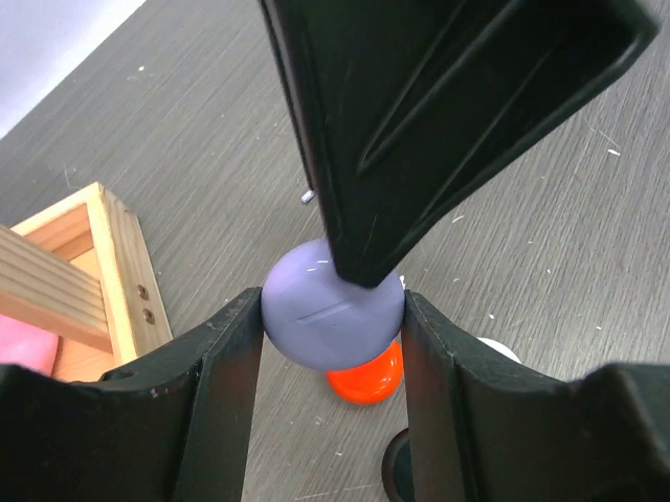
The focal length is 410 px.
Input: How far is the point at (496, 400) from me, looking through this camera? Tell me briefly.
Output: It's about 6.0 cm away.
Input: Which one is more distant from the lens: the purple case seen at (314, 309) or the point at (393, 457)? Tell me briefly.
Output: the point at (393, 457)
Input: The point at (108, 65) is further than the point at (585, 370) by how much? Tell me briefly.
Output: 27.3 cm, approximately.
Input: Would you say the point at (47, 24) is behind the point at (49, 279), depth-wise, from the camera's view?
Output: yes
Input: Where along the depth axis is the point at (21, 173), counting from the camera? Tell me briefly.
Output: The point at (21, 173) sits about 44.2 cm away.
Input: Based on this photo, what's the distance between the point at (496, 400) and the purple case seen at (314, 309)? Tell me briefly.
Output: Looks like 7.6 cm.
